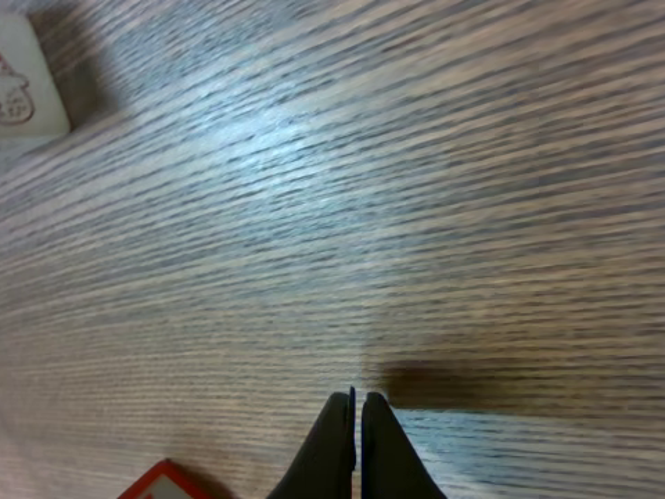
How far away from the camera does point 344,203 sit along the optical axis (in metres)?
0.091

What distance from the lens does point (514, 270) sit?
0.260ft

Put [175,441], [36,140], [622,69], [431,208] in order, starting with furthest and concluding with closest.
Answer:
[175,441], [36,140], [431,208], [622,69]

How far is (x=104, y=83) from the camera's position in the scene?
0.366 ft

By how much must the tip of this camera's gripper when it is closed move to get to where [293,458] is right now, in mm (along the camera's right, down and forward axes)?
(-16, 22, 29)

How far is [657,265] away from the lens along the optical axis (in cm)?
6.9

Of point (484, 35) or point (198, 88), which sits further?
point (198, 88)

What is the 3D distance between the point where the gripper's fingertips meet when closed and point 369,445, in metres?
0.024

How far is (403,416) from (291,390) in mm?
30

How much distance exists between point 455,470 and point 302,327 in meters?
0.047

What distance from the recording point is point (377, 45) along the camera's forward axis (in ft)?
0.257

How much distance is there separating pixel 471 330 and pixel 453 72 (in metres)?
0.048

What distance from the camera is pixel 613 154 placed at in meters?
0.067

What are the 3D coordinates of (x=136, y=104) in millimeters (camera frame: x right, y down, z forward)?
(-46, -34, 109)

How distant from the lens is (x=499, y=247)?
0.079 m

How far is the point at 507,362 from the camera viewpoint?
3.35 inches

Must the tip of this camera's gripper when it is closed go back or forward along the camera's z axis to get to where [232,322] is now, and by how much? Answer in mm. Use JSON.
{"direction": "forward", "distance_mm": 23}

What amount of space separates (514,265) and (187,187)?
7.6cm

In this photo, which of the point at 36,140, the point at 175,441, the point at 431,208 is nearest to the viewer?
the point at 431,208

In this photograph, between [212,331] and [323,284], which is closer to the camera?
[323,284]

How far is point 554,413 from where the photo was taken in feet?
0.275

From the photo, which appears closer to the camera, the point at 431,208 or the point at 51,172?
the point at 431,208

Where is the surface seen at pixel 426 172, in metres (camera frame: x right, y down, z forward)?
(0.017, -0.014, 0.081)

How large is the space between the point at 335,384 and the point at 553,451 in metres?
0.048

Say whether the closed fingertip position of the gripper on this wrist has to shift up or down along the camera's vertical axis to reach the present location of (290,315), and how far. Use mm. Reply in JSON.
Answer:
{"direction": "up", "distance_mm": 19}

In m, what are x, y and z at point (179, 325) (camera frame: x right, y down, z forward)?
(-0.042, 0.021, 0.127)
